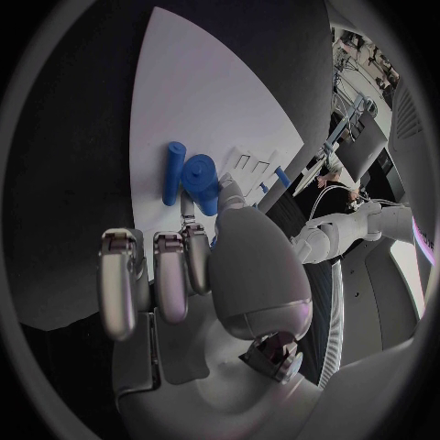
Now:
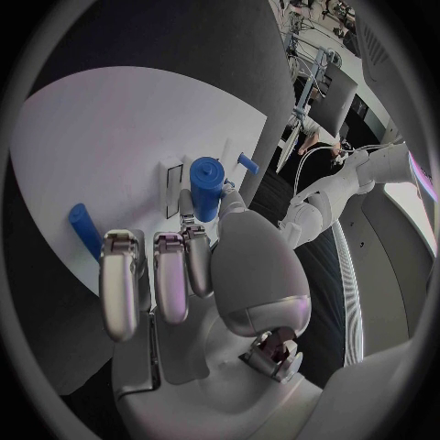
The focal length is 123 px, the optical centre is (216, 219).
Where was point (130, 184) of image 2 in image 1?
[212, 151]
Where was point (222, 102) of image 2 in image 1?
[282, 122]
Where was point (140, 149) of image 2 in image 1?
[230, 130]
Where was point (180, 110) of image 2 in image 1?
[260, 116]
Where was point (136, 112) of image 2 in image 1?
[240, 102]
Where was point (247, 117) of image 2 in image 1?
[292, 140]
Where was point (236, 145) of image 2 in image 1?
[278, 158]
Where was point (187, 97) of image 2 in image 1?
[267, 110]
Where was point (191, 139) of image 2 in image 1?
[257, 140]
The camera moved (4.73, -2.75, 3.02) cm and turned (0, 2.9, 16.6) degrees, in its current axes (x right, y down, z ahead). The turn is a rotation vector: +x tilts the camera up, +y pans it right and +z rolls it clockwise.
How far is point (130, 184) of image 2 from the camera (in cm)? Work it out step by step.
In image 1: (212, 151)
Lens distortion: too large to triangulate
Depth by eye ≈ 8.8 cm
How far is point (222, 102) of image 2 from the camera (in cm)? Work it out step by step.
In image 1: (282, 122)
Lens distortion: too large to triangulate
Depth by eye ≈ 12.0 cm
